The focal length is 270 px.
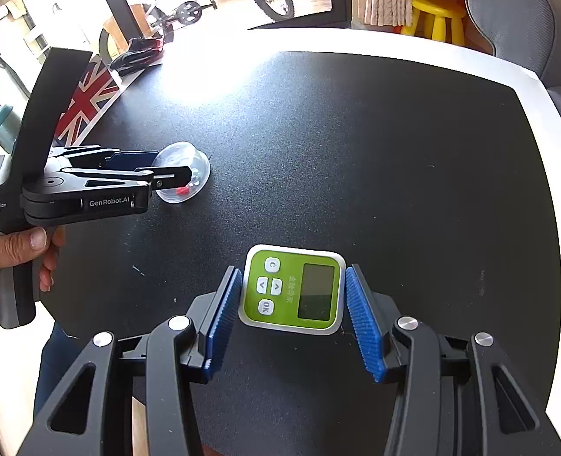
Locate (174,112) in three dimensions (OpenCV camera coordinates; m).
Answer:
(-0.141, -0.149, 0.308)

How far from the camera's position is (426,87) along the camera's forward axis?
0.797ft

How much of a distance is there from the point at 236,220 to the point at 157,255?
7.8 cm

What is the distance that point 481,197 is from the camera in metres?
0.175

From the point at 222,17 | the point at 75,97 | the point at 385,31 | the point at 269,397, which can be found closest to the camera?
the point at 269,397

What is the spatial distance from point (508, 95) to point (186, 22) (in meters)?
1.572

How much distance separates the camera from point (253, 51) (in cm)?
34.4

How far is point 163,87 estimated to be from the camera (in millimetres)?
352

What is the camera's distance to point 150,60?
0.419 metres

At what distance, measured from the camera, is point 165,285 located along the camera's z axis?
0.653 feet

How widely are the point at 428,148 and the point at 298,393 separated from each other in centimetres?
22.2

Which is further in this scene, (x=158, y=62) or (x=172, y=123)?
(x=158, y=62)

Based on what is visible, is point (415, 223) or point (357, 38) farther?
point (357, 38)

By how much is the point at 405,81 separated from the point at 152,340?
33.0 cm

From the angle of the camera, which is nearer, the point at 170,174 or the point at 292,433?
the point at 292,433

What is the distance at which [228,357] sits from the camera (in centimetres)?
16.6

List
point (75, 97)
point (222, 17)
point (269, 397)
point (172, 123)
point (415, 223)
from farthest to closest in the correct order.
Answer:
1. point (222, 17)
2. point (75, 97)
3. point (172, 123)
4. point (415, 223)
5. point (269, 397)

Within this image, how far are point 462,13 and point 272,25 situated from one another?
3.280 feet

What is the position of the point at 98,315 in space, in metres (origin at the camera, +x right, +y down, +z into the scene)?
(-0.169, 0.084, 0.198)

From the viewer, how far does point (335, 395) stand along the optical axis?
0.142m

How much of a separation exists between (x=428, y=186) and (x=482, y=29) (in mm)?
466

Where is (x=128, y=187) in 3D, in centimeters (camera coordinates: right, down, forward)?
(-9.2, -2.3, 14.2)

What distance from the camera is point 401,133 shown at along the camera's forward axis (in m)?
0.220
